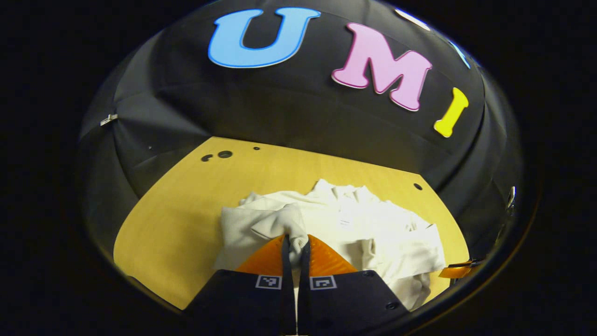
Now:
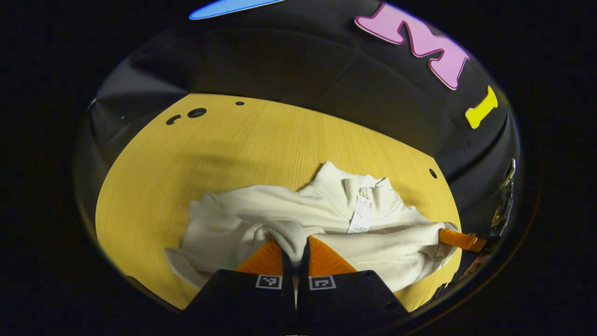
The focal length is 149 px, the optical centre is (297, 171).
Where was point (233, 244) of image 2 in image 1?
hidden
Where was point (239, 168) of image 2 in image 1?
[266, 190]
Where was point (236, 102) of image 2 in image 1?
[253, 147]
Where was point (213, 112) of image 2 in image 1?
[239, 153]
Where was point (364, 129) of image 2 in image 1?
[352, 162]
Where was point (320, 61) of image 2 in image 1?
[313, 116]
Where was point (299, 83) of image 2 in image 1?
[300, 132]
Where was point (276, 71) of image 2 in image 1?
[284, 124]
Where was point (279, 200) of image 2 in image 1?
[295, 205]
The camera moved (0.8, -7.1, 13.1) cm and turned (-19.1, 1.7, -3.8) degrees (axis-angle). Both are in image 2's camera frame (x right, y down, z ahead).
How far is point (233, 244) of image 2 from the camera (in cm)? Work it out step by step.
Match in image 1: hidden, so can't triangulate
Estimated depth ≈ 14.2 cm
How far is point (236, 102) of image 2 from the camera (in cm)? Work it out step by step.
Match in image 1: (253, 147)
Lens distortion: too large to triangulate
Estimated depth ≈ 37.1 cm
